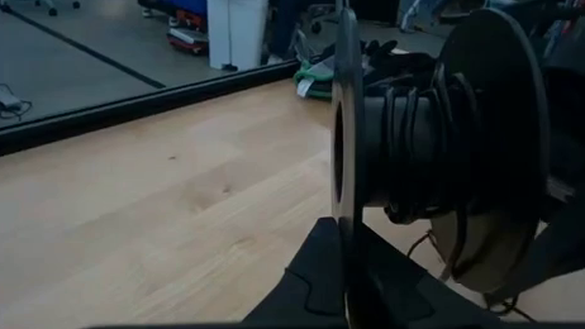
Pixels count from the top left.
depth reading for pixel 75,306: 236 mm
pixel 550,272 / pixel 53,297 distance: 270 mm
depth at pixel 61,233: 286 mm
